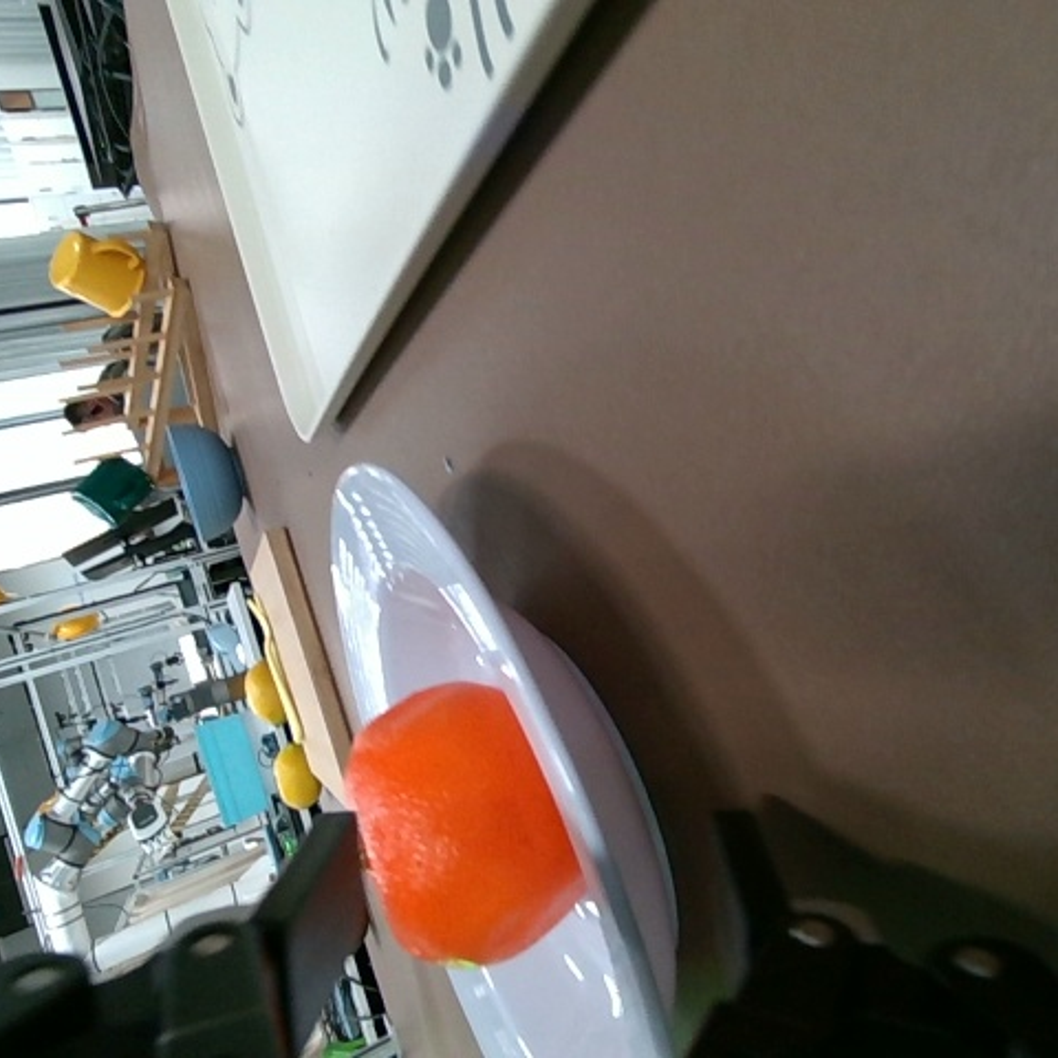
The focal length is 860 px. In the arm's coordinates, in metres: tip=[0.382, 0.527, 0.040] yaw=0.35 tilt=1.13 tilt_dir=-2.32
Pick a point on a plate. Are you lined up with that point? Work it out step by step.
Plate: at (589, 990)
Going straight down, the gripper lands at: (637, 798)
Offset right in the picture ≈ -0.018 m
Offset up in the picture ≈ -0.095 m
Picture right, in the arm's axes = (cos(yaw), sin(yaw)) = (cos(0.35), sin(0.35)) = (0.939, 0.343)
Picture up, in the arm's axes = (-sin(yaw), cos(yaw)) = (-0.343, 0.939)
Move = offset right × picture right + offset up × picture up = -0.018 × (0.939, 0.343) + (-0.095) × (-0.343, 0.939) = (0.016, -0.095) m
Target = tip + move = (0.382, 0.527) + (0.016, -0.095) = (0.398, 0.432) m
Length of the move = √(0.016² + (-0.095)²) = 0.096 m
Lined up (within 0.02 m)? 0.096 ≥ 0.02, so no
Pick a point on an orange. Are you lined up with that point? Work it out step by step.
Orange: at (470, 860)
Going straight down, the gripper lands at: (637, 798)
Offset right in the picture ≈ -0.025 m
Offset up in the picture ≈ -0.029 m
Picture right, in the arm's axes = (cos(yaw), sin(yaw)) = (cos(0.35), sin(0.35)) = (0.939, 0.343)
Picture up, in the arm's axes = (-sin(yaw), cos(yaw)) = (-0.343, 0.939)
Move = offset right × picture right + offset up × picture up = -0.025 × (0.939, 0.343) + (-0.029) × (-0.343, 0.939) = (-0.014, -0.036) m
Target = tip + move = (0.382, 0.527) + (-0.014, -0.036) = (0.368, 0.491) m
Length of the move = √((-0.014)² + (-0.036)²) = 0.039 m
Lined up (within 0.02 m)? 0.039 ≥ 0.02, so no
